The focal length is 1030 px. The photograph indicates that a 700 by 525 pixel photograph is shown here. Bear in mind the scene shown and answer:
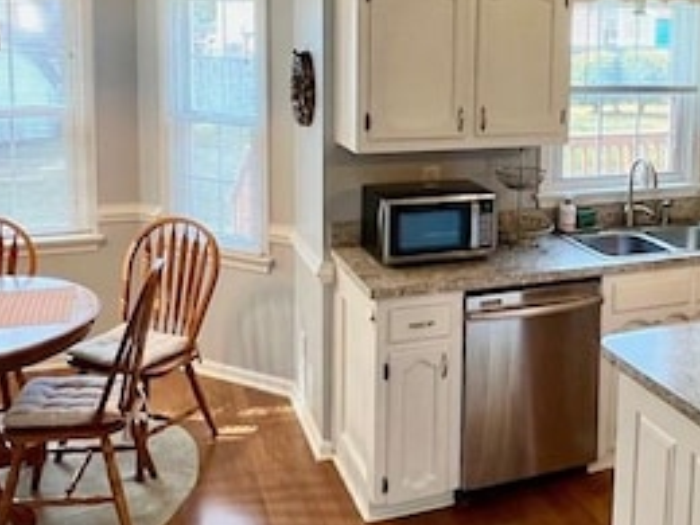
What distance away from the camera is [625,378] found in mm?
2769

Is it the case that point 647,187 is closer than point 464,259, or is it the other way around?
point 464,259

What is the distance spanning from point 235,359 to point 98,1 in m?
1.93

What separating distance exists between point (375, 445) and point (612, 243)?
1.46 m

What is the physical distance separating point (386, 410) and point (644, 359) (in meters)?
1.32

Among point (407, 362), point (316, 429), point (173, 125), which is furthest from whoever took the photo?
point (173, 125)

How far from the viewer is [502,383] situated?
3.95m

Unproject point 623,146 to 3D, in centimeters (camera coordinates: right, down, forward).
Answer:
(132, -56, 483)

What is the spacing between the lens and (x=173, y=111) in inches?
215

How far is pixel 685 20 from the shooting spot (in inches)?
190

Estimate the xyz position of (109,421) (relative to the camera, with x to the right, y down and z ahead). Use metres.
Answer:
(-0.83, 0.56, 3.85)

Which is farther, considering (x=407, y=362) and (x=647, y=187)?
(x=647, y=187)

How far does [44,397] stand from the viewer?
4028 mm

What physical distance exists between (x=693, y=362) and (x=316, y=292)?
7.02 ft

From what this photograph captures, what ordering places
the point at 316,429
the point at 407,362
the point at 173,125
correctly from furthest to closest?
the point at 173,125 > the point at 316,429 > the point at 407,362

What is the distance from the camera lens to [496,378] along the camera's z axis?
3.94 m

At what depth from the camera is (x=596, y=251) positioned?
433 cm

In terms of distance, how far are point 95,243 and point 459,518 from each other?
105 inches

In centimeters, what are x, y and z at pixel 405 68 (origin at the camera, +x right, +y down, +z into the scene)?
(22, -73, 391)

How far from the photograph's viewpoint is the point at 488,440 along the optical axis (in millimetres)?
3985

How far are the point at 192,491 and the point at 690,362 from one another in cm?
230

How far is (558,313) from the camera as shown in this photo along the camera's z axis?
13.0 feet

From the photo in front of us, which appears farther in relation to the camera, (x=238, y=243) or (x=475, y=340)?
(x=238, y=243)
